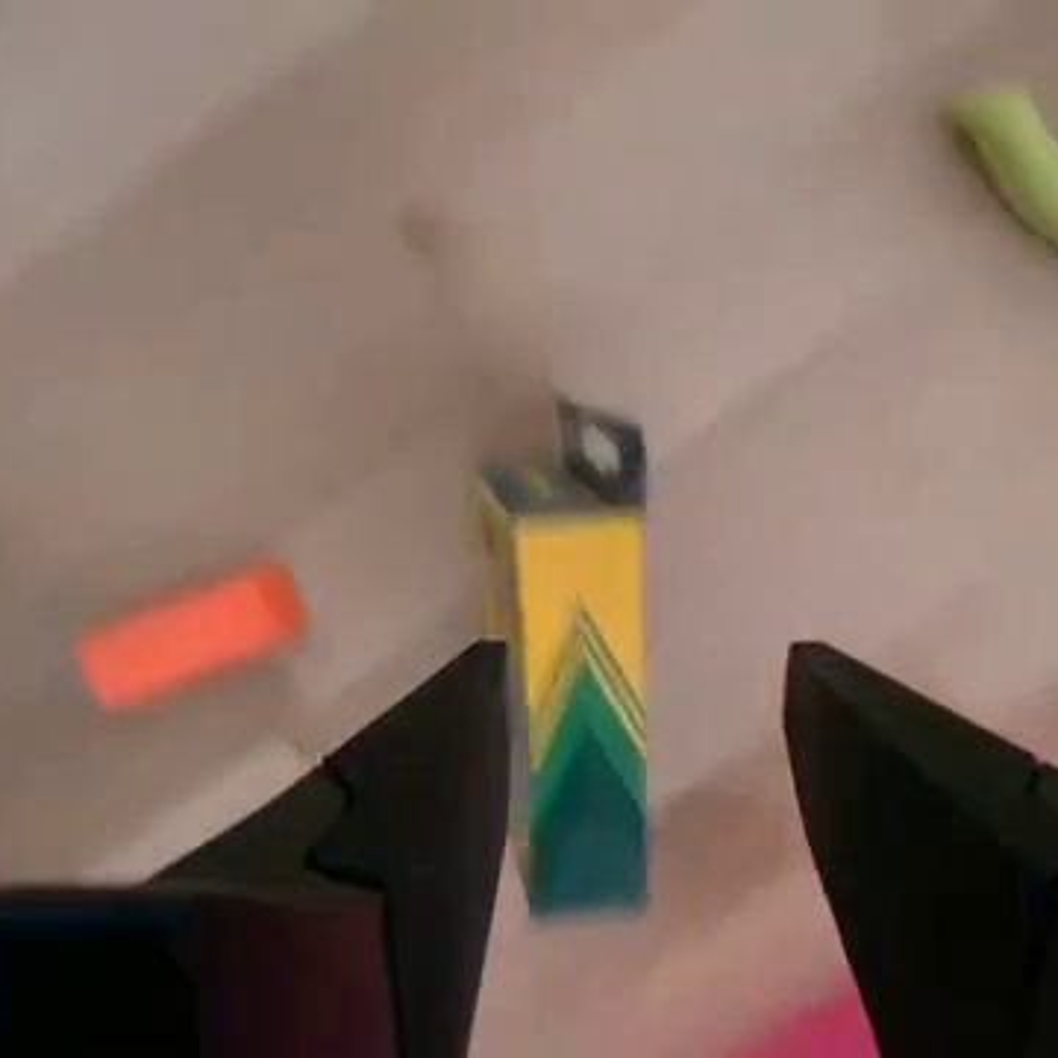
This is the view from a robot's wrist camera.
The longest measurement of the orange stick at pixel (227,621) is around 2.4 in.
